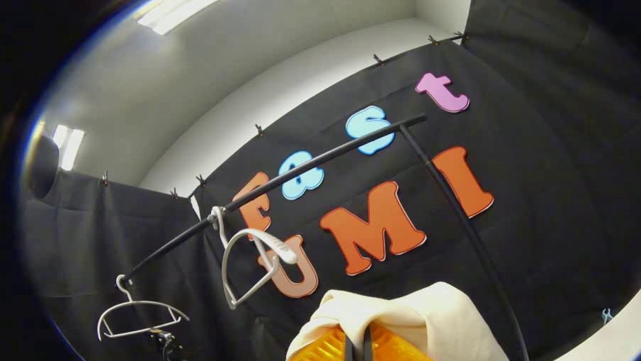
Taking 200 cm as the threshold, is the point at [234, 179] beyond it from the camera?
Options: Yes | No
No
